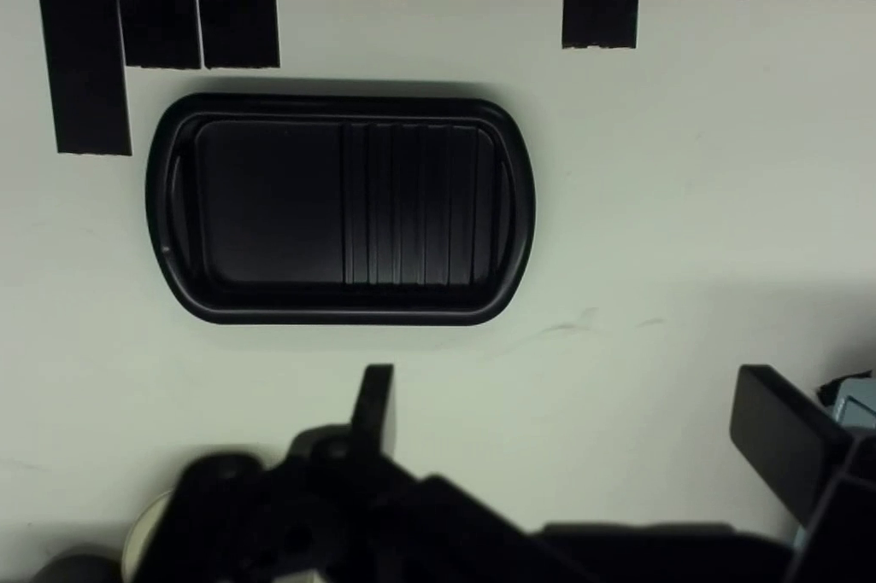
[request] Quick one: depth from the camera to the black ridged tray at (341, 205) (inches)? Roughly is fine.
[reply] 17 inches, roughly.
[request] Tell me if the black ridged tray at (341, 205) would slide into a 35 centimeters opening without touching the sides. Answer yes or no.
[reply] Yes
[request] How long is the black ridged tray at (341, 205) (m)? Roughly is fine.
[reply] I make the black ridged tray at (341, 205) about 0.26 meters.
